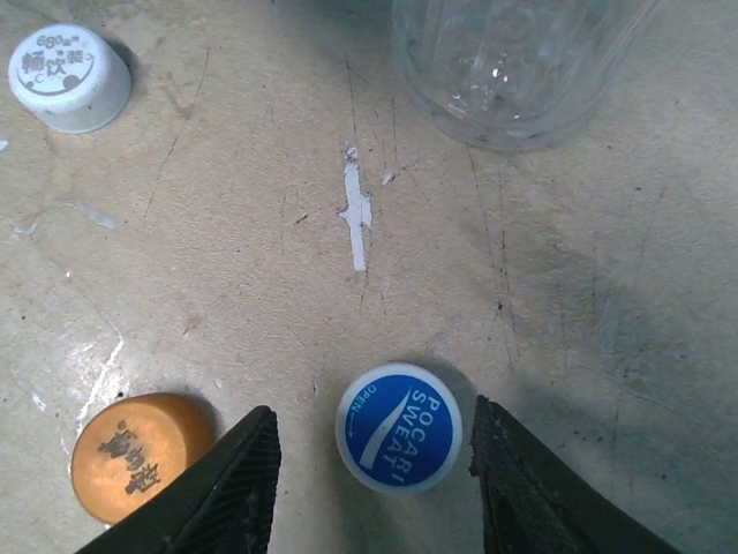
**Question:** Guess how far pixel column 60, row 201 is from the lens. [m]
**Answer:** Somewhere near 0.131 m.

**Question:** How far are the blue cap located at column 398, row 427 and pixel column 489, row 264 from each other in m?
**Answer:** Estimated: 0.051 m.

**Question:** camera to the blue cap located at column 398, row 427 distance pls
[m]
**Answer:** I'd say 0.106 m.

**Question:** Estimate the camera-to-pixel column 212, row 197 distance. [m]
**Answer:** Approximately 0.130 m.

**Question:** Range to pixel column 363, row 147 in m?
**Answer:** I'd say 0.133 m.

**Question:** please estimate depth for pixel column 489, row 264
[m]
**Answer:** It's roughly 0.125 m from the lens.

